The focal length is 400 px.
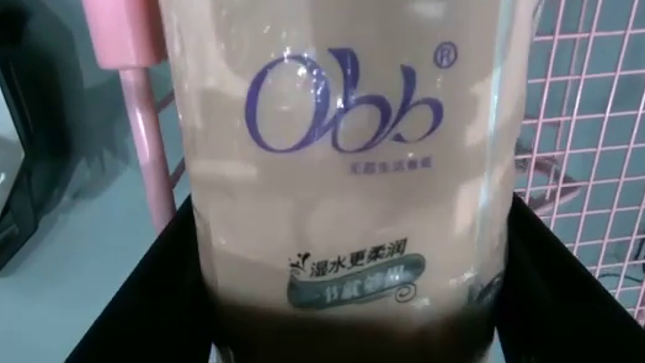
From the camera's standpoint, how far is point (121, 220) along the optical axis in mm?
866

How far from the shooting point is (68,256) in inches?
35.28

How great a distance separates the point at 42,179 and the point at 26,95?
15.2 cm

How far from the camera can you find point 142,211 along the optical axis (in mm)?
856

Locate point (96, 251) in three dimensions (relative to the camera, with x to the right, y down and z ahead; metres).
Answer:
(-0.505, 0.157, 0.892)

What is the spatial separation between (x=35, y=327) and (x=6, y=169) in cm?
58.1

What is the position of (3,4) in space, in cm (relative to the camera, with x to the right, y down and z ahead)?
(-55.8, -31.0, 70.6)

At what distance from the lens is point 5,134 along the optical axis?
0.572 metres

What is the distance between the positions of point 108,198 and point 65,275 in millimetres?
237

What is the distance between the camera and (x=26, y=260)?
35.32 inches

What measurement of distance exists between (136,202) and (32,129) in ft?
0.919

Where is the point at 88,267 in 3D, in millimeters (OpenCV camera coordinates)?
(-534, 196, 907)

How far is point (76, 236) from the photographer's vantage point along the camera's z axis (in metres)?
0.878

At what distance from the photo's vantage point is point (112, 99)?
0.769m

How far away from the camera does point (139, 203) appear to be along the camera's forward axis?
851 mm

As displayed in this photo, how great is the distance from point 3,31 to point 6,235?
36.6cm

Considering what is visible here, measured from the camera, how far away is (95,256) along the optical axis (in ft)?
2.945

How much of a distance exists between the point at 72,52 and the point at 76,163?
0.711 feet
